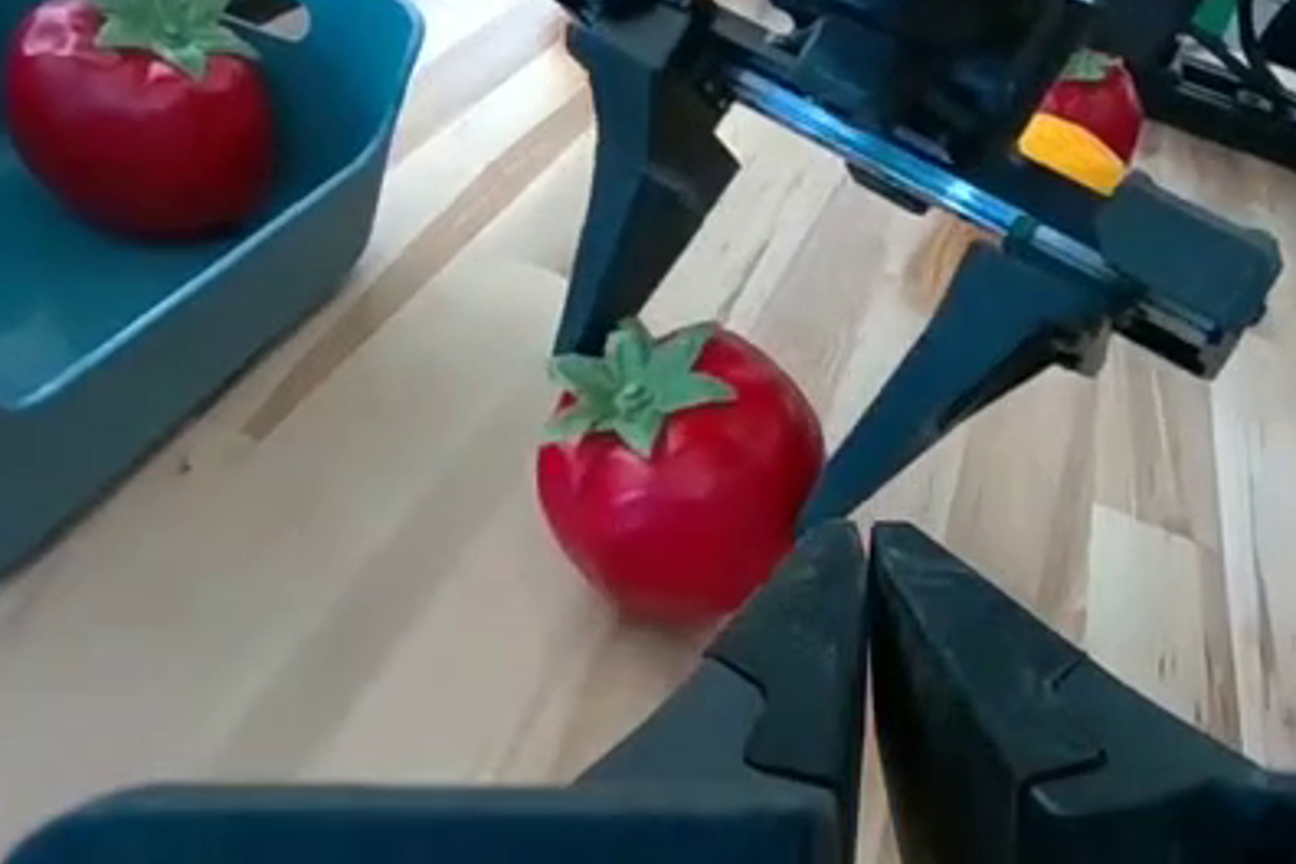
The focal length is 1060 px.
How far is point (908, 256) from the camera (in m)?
0.424
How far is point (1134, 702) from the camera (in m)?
0.067
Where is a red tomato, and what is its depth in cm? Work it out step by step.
Pixel: (679, 463)
Edge pixels: (653, 616), (702, 329)
Span in pixels = √((702 − 653)² + (616 − 329)²) = 291 px
Actual span ≈ 6.4 cm
Distance from the camera = focal length × actual span ÷ span in pixels = 1060 × 6.4 ÷ 291 = 23.3 cm
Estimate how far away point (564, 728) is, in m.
0.234
